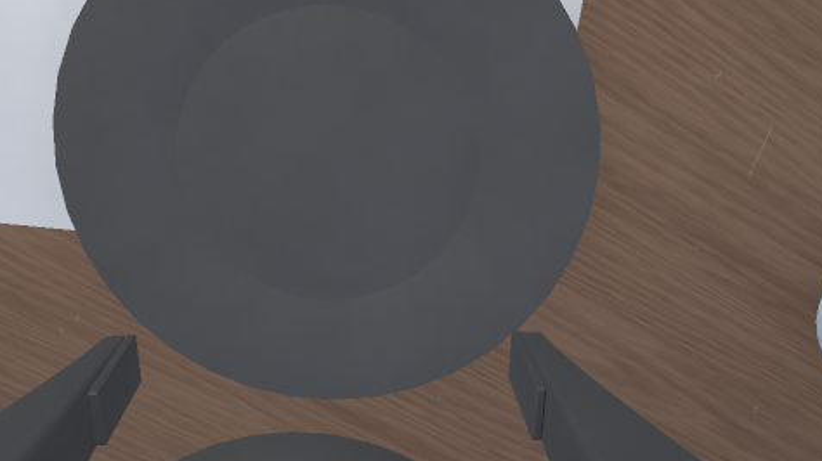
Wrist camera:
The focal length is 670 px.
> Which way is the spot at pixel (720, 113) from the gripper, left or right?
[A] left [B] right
B
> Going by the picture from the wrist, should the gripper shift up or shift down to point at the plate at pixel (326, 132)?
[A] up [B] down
A
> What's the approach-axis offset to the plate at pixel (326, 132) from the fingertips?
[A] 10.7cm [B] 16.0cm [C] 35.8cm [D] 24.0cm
B
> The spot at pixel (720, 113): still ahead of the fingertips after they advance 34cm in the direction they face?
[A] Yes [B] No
B
